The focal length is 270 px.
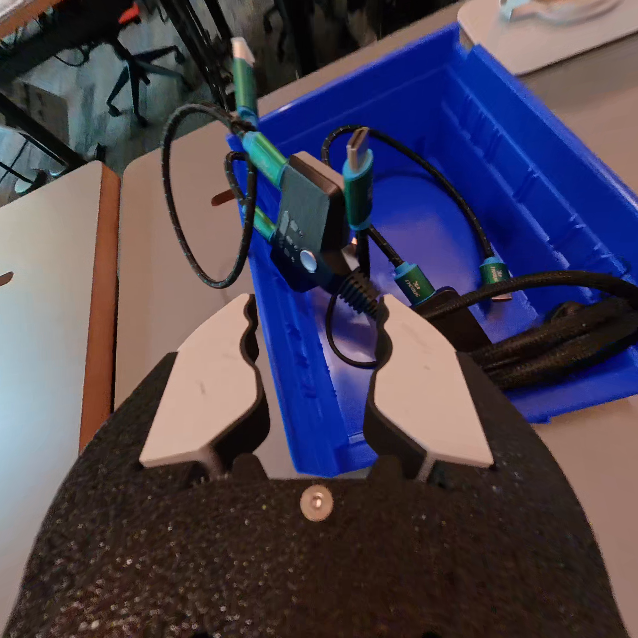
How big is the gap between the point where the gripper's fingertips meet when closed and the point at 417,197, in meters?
0.218

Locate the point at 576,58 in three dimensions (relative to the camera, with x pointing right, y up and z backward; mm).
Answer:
(285, 289, -296)

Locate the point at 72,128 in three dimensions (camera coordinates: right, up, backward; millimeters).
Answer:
(-1947, 1507, -2112)

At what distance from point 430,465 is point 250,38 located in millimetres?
2687

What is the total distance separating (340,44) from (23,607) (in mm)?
2187

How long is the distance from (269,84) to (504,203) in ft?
6.445

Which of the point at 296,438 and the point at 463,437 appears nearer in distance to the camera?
the point at 463,437

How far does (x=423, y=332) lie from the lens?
0.322 feet

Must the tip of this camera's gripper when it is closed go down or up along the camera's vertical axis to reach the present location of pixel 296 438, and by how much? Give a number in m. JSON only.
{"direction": "down", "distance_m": 0.080}

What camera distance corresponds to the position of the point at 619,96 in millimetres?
269

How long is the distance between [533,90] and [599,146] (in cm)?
10.1

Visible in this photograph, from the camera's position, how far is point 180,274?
345mm

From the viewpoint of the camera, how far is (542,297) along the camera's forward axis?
0.209 meters

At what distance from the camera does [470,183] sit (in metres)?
0.255

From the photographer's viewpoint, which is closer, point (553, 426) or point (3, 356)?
point (553, 426)

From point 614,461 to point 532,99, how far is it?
249mm

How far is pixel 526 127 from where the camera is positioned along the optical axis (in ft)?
0.592

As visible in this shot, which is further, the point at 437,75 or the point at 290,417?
the point at 437,75

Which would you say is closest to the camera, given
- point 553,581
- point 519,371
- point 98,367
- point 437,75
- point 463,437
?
point 553,581

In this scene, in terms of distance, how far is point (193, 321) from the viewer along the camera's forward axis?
31.7cm

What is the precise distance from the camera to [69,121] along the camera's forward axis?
7.081 ft

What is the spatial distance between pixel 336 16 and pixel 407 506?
2.372 metres

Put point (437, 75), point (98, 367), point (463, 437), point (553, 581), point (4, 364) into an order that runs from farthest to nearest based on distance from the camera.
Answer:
1. point (4, 364)
2. point (98, 367)
3. point (437, 75)
4. point (463, 437)
5. point (553, 581)

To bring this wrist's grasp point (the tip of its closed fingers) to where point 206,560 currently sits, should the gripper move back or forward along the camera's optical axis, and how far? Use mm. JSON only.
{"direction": "back", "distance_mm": 101}

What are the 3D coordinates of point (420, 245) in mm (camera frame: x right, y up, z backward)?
(103, 75, -271)

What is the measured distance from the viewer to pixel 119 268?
38.5 centimetres

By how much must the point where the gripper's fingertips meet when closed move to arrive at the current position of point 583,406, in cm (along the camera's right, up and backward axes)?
(14.5, -5.9, -0.4)
